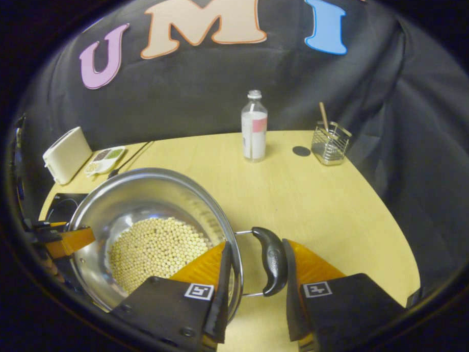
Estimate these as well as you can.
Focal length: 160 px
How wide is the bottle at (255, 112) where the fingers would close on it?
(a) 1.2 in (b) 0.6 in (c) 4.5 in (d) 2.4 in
d
